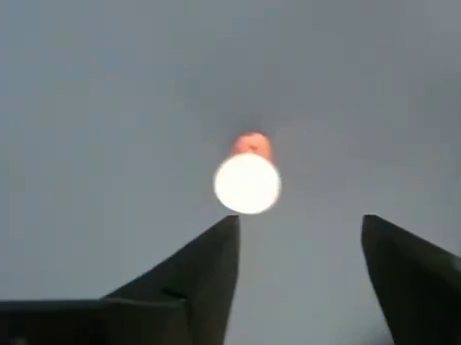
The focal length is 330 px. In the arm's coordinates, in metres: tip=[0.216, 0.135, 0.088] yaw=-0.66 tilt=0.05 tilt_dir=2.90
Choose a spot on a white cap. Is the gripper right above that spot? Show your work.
White cap: pixel (247, 181)
Spot straight below the gripper: (302, 149)
Offset right in the image ≈ -0.025 m
Offset up in the image ≈ 0.003 m
Image right, in the arm's axes = (cos(yaw), sin(yaw)) = (cos(-0.66), sin(-0.66)) = (0.790, -0.613)
Image up, in the arm's axes = (-sin(yaw), cos(yaw)) = (0.613, 0.790)
Move = offset right × image right + offset up × image up = -0.025 × (0.790, -0.613) + 0.003 × (0.613, 0.790) = (-0.018, 0.018) m
Target = tip + move = (0.216, 0.135) + (-0.018, 0.018) = (0.198, 0.153) m
Distance to move = √((-0.018)² + 0.018²) = 0.025 m
Lined up (within 0.02 m)? 0.025 ≥ 0.02, so no
